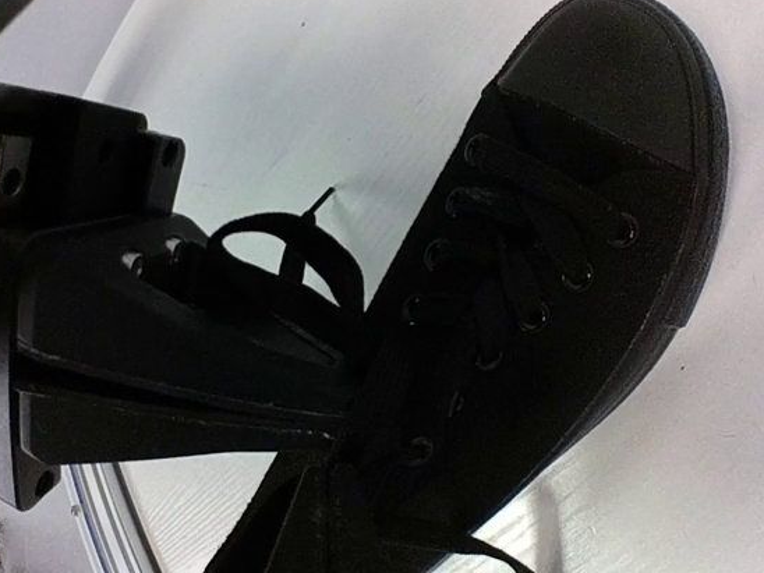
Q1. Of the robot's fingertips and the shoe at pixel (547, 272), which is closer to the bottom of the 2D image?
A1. the robot's fingertips

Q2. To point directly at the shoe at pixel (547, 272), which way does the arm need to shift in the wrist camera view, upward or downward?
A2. up

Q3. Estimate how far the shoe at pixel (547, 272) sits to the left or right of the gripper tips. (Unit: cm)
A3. right: 5.5

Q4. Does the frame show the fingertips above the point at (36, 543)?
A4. yes

